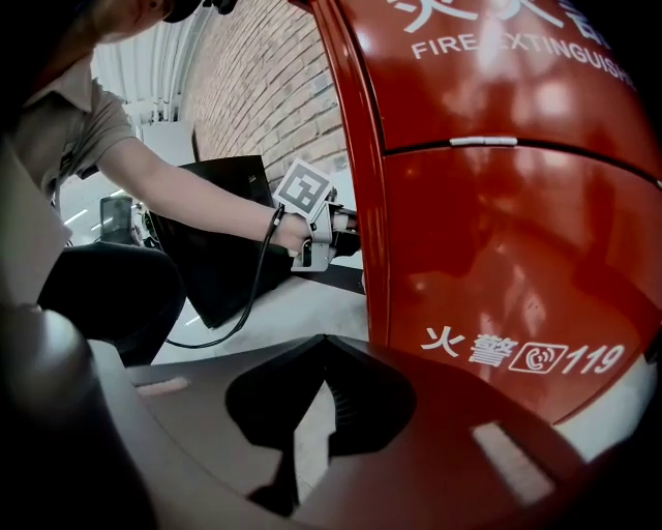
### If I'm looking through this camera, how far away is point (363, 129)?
8.5 cm

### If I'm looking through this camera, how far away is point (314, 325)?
38.1 cm

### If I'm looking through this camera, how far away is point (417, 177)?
8.0 cm

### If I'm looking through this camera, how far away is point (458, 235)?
7.7 cm

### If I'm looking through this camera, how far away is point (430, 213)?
8.3 cm

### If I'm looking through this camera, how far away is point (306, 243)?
23.9 cm

